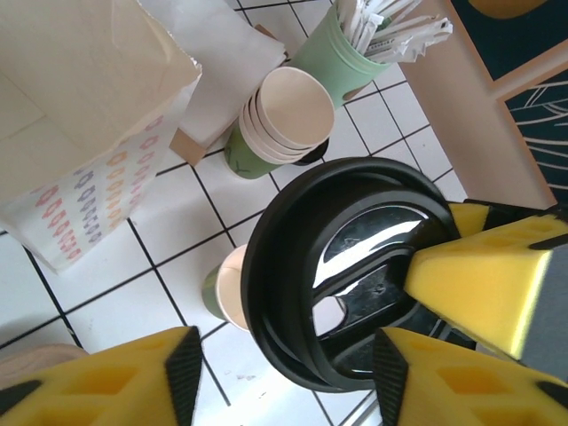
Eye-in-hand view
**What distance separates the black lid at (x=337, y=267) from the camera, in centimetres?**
11.1 cm

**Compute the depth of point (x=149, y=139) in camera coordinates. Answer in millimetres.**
212 mm

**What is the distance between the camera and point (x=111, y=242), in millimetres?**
390 mm

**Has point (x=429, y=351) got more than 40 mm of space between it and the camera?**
Yes

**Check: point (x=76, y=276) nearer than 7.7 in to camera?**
No

